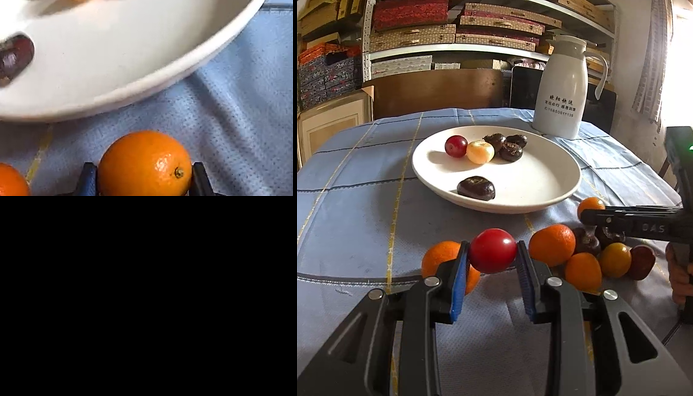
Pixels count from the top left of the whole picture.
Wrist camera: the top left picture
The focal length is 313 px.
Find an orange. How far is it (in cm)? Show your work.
Position in the image: (144, 173)
Opposite edges: (98, 174), (191, 174)
Apparent size = 191 − 98 = 93 px
Actual size ≈ 3.5 cm
Depth = focal length × actual size ÷ apparent size = 313 × 3.5 ÷ 93 = 11.8 cm
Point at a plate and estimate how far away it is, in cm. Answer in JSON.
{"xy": [193, 62], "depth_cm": 13.2}
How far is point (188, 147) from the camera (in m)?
0.147
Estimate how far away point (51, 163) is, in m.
0.165
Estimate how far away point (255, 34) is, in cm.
17.9
